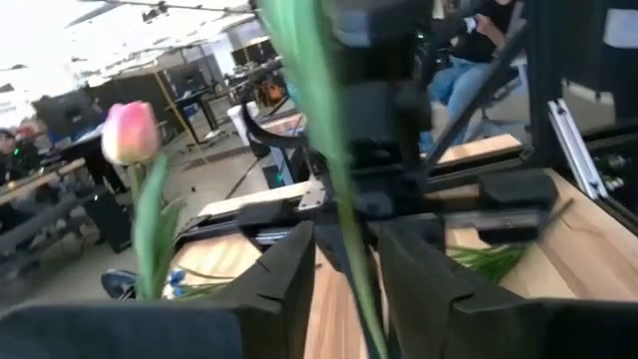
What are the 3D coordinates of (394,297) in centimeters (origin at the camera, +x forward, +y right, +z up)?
(8.9, 2.0, -3.2)

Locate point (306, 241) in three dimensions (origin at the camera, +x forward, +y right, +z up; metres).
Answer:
(0.086, -0.004, -0.016)

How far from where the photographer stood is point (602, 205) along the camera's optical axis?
0.416m

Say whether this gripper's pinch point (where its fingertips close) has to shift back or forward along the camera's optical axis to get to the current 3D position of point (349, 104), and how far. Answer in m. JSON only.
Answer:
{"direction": "forward", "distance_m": 0.047}

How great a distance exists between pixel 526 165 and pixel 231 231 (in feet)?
1.882

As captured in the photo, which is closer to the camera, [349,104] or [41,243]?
[349,104]

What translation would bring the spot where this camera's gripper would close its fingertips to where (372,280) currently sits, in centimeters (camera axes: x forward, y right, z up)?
(5.6, 1.6, -3.1)

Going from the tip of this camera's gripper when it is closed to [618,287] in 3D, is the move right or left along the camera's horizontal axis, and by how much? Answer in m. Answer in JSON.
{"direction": "right", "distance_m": 0.280}

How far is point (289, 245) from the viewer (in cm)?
8.4

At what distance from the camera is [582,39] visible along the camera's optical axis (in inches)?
17.75

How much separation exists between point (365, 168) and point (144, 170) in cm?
15.5

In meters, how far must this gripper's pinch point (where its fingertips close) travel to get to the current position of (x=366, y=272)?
0.062

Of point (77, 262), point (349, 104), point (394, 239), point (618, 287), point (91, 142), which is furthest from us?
point (91, 142)

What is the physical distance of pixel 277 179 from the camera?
2.275 m

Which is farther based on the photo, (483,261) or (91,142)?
(91,142)

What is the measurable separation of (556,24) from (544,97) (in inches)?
3.95

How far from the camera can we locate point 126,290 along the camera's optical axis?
1.909ft

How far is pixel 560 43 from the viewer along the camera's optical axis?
0.451 meters

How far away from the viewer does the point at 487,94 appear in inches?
19.80

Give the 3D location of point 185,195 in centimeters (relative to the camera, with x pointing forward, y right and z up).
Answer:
(391.1, -164.2, -16.3)

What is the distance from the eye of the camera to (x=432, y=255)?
7.9 centimetres

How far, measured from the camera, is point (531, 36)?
452mm

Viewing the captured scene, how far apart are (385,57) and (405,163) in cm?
5.9

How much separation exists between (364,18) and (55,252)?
449.9cm

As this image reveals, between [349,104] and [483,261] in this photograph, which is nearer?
[349,104]

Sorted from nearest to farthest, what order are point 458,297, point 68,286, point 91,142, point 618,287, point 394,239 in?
point 458,297
point 394,239
point 618,287
point 68,286
point 91,142

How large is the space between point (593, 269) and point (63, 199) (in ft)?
13.382
